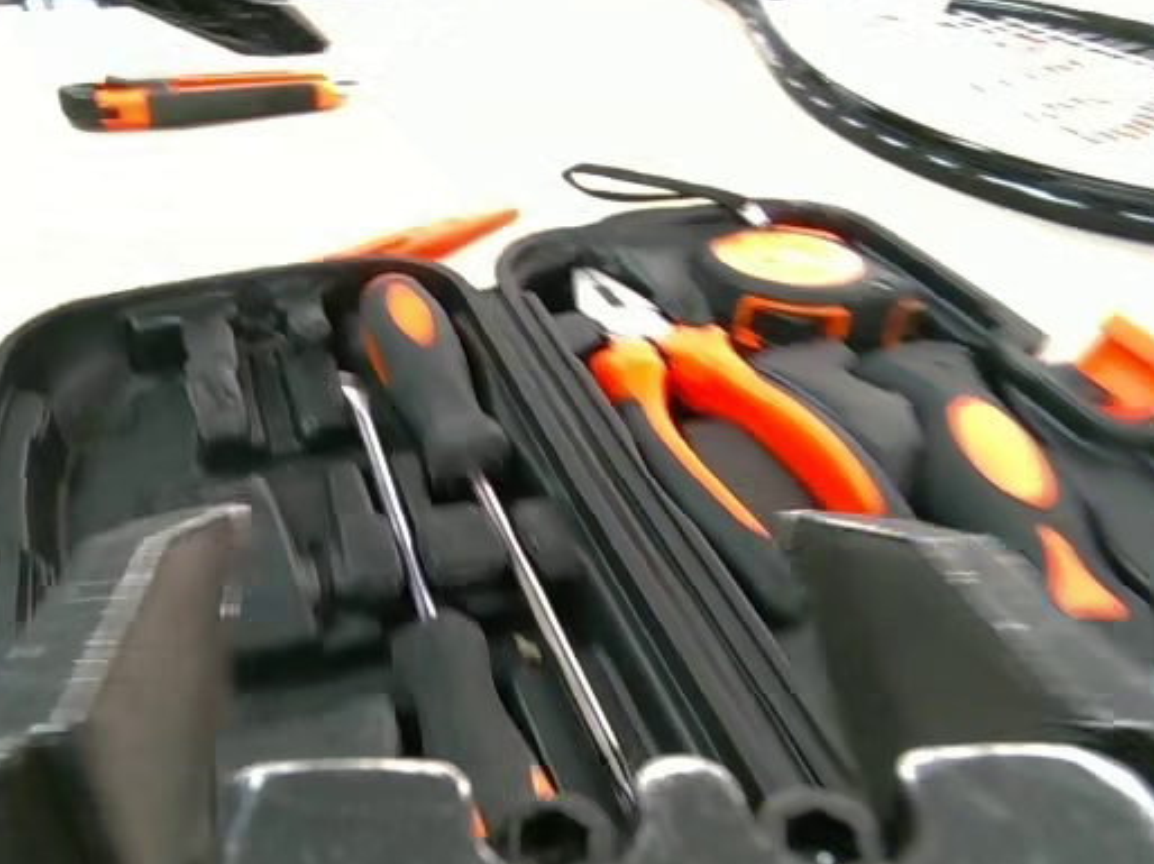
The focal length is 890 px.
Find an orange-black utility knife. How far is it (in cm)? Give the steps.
Location: (196, 102)
Opposite edges: (62, 108), (342, 94)
Span in the image = sqrt((342 - 62)^2 + (108 - 94)^2) = 280 px
Actual span: about 14.1 cm
Depth = focal length * actual span / span in the image = 890 * 14.1 / 280 = 44.8 cm
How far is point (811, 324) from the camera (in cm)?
26.4
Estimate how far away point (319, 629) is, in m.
0.190
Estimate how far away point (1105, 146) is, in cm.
42.3
